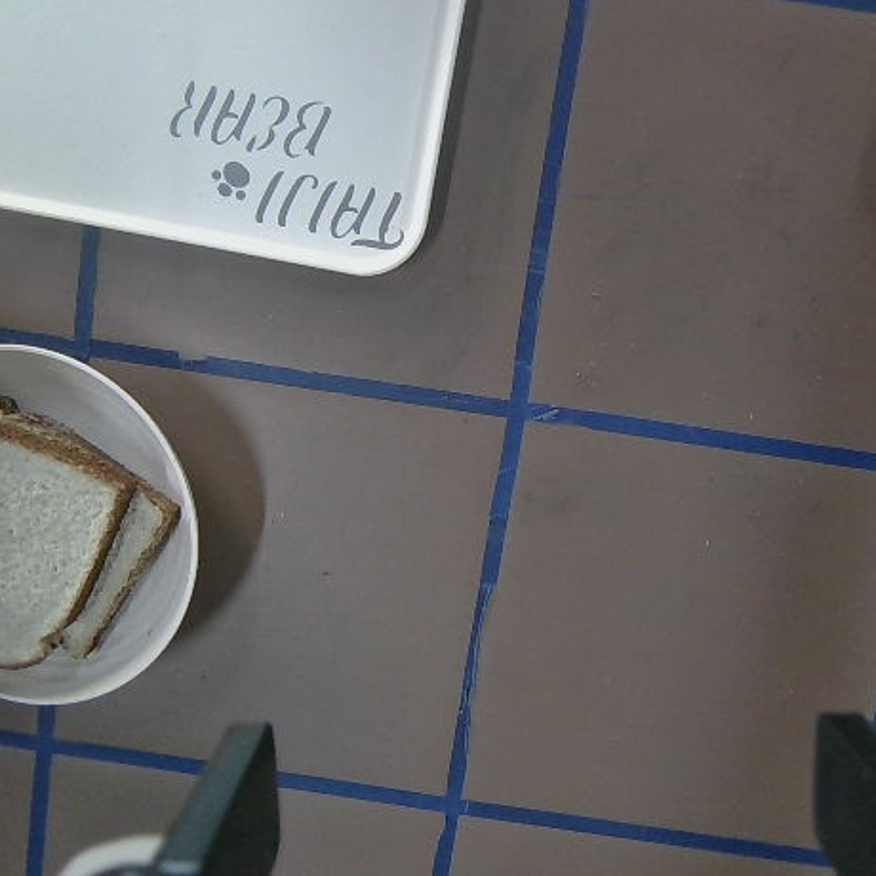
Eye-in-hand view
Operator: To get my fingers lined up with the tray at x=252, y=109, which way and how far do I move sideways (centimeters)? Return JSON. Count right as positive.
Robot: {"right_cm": -13.2}
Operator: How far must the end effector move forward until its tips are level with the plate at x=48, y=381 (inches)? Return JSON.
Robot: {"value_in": 13.2}
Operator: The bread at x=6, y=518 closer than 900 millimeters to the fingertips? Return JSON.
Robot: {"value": true}
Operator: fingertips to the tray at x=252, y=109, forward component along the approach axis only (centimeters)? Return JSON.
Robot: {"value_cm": 33.1}
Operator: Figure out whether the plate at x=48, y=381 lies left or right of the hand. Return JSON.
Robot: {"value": "left"}
